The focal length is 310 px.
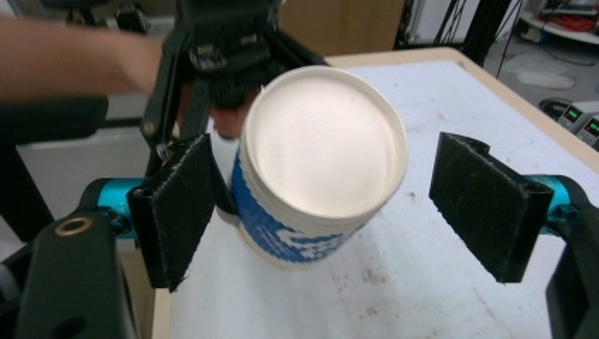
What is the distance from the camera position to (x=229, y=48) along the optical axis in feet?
0.615

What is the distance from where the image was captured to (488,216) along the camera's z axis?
0.079 meters

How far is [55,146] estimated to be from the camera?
4.500 feet

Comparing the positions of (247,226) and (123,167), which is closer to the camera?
(247,226)

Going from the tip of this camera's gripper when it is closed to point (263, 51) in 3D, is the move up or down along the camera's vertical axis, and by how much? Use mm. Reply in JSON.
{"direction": "up", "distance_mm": 80}

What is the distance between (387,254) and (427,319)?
0.063 metres

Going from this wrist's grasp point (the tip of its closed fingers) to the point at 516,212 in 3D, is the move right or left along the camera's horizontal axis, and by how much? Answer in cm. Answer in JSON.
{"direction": "right", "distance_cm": 4.0}

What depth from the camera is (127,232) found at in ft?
0.243

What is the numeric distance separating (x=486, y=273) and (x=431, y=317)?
7.4cm

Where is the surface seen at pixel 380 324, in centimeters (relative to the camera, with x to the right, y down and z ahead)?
(6.6, 12.7, 24.9)

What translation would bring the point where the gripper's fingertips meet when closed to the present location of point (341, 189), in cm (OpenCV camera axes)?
(0.7, 0.2, 0.7)

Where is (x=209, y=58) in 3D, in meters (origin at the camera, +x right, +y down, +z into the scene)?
(-0.054, -0.066, 0.183)

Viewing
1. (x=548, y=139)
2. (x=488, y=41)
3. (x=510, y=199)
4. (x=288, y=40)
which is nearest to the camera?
(x=510, y=199)

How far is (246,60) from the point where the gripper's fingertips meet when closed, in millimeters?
115

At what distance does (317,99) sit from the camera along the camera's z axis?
5.08 inches

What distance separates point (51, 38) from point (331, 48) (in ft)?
5.963

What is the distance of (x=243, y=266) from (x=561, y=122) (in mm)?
1805

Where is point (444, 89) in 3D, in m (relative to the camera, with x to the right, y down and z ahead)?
(0.244, -0.134, 0.517)

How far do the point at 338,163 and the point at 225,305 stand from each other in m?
0.194

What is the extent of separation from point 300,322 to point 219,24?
0.224 m

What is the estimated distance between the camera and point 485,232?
80mm

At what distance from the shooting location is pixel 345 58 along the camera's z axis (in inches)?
24.38

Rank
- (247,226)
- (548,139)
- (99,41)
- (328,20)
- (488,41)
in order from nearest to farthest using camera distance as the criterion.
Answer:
(247,226), (99,41), (548,139), (488,41), (328,20)

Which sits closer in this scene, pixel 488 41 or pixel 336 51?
pixel 488 41

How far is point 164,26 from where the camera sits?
237.1 cm

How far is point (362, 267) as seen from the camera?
28.4cm

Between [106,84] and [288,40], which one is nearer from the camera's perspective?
[288,40]
